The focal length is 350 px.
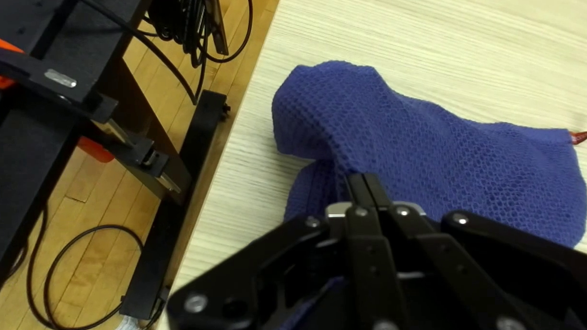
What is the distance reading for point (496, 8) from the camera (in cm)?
39.0

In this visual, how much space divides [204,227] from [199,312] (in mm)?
185

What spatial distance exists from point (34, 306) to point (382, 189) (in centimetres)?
102.9

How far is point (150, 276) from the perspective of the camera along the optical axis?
84.3 centimetres

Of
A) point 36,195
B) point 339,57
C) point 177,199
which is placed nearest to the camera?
point 36,195

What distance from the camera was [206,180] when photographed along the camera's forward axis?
1.019 metres

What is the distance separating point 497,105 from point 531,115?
36mm

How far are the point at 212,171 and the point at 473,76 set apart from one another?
2.638 feet

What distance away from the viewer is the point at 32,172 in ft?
0.770

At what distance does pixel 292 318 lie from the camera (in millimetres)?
117

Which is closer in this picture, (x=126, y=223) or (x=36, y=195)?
(x=36, y=195)

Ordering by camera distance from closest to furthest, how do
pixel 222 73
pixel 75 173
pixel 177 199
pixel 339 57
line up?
pixel 339 57
pixel 177 199
pixel 75 173
pixel 222 73

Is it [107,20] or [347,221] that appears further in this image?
[107,20]

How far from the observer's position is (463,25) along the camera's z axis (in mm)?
373

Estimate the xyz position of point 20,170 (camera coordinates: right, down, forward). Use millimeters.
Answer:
(-179, 4, 234)

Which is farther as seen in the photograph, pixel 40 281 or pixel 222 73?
pixel 222 73

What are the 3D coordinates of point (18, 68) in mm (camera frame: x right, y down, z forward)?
(-160, -56, 207)

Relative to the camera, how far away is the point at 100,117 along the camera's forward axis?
0.727 ft

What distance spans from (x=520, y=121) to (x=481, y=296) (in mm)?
328

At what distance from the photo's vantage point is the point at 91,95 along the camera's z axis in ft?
0.681

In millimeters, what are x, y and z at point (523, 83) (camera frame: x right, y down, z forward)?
(238, -85, 360)

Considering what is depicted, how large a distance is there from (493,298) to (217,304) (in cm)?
6.4

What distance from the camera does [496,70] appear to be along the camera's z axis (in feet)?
1.181
